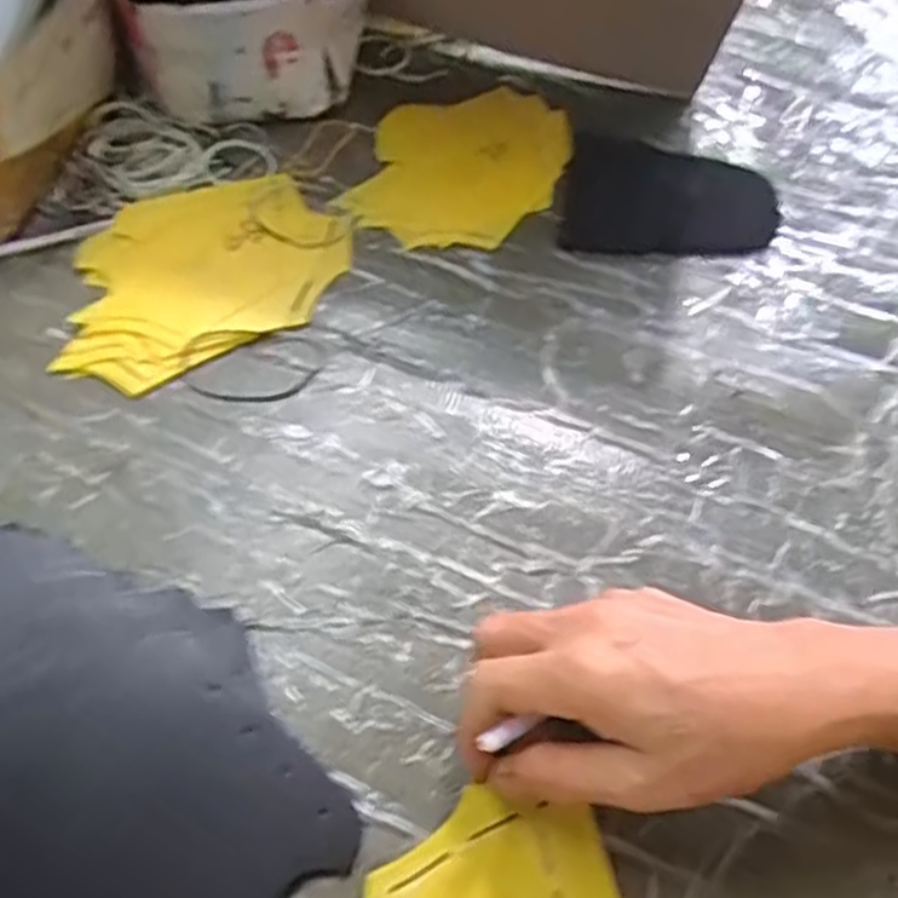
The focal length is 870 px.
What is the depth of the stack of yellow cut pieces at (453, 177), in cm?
52.4
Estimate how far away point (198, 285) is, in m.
0.463
